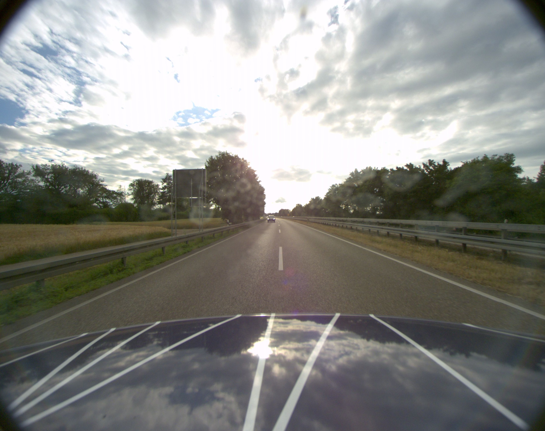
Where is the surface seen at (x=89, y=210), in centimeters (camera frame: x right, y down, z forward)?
(-3246, -126, 3370)

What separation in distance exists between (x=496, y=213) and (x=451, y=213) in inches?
188

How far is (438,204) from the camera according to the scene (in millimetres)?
25321

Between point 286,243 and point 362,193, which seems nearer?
point 286,243

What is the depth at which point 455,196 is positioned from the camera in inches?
806

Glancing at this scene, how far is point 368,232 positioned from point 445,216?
43.7 ft

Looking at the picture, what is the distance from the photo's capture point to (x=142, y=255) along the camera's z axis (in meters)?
6.39

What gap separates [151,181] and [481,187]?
275ft

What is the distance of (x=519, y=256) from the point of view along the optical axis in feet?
18.1

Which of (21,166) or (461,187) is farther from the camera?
(21,166)

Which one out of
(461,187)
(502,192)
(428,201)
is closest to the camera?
(502,192)

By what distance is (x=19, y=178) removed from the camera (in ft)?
107

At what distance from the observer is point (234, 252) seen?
8.90 meters

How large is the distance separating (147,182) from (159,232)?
197 feet

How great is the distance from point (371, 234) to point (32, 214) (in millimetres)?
50194

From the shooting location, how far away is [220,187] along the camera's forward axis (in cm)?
2655

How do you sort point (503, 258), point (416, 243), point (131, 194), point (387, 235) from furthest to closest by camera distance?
point (131, 194), point (387, 235), point (416, 243), point (503, 258)

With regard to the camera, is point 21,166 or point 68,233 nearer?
point 68,233

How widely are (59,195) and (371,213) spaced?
57.1 meters

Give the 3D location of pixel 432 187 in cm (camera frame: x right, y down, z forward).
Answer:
(1984, -380, 2388)

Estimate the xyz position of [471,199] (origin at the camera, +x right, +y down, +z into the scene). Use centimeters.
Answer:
(2031, -186, 1967)

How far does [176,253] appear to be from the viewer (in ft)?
29.0

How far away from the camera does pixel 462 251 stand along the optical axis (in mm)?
7614
